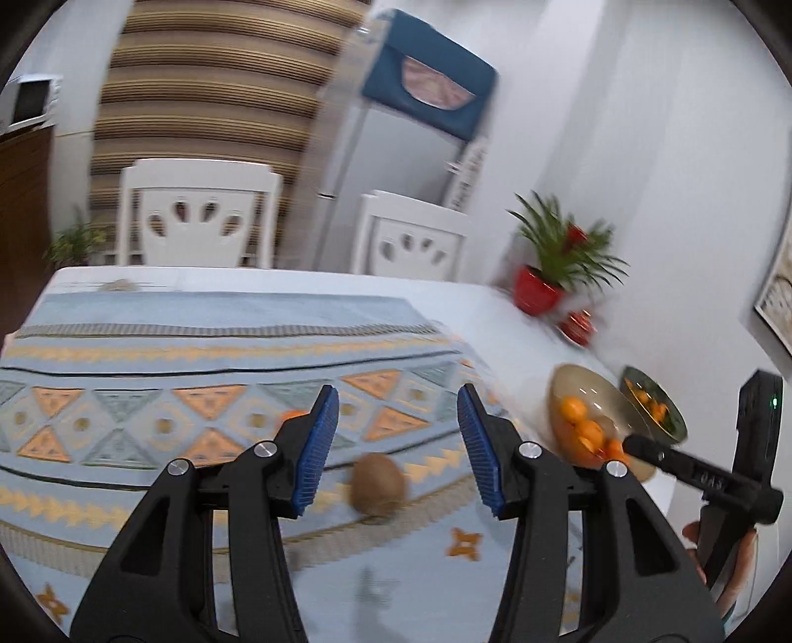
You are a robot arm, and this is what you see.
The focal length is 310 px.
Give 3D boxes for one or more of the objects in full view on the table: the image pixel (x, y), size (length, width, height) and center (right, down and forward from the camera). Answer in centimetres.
brown round fruit: [378, 488], [5.3, 3.7, 4.8], [-2.2, 14.8, 23.5] cm

